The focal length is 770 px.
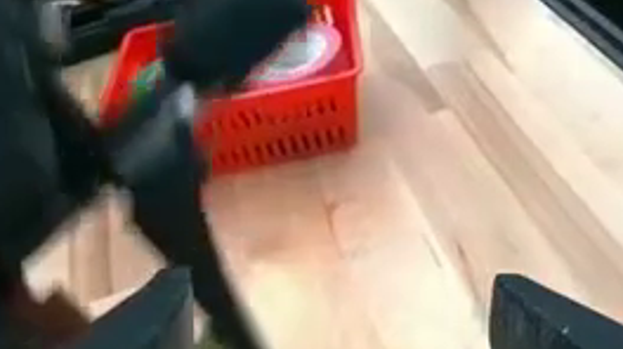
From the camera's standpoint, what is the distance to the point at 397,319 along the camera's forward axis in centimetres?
36.8

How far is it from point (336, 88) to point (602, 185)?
5.98 inches

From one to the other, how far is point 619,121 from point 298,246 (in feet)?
0.652

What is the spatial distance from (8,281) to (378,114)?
351 millimetres

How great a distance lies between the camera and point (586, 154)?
17.02 inches

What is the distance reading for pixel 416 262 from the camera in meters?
0.395

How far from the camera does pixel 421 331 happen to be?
0.361 m

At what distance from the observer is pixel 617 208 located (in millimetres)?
397

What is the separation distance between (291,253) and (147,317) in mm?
329

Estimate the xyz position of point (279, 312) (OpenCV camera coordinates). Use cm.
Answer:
(-1.7, 7.0, 38.7)

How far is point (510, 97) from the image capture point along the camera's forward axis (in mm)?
484

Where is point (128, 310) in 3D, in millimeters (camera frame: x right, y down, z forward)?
(-22, 16, 91)

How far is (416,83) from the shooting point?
51.6cm

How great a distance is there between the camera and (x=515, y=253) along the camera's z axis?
387 millimetres

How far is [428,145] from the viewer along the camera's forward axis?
0.466 meters

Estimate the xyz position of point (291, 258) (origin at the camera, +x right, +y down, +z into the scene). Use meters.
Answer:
(-0.012, 0.045, 0.415)

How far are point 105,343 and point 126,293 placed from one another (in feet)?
1.158
